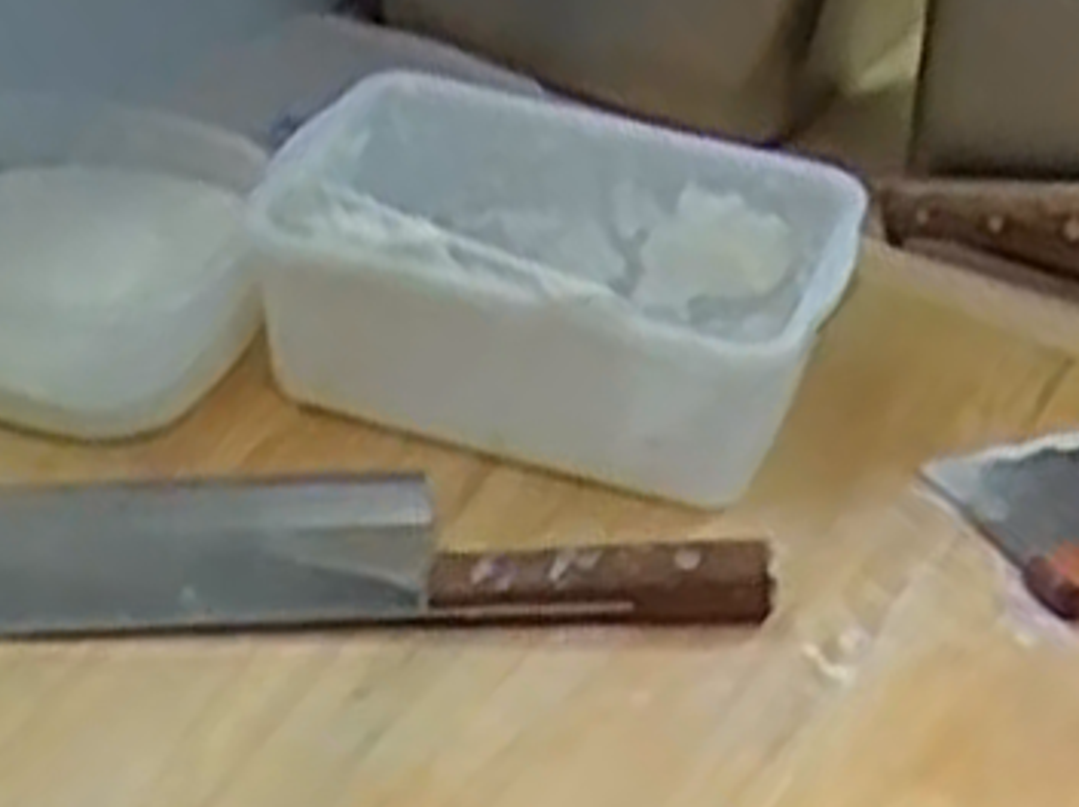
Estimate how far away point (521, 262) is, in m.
0.844
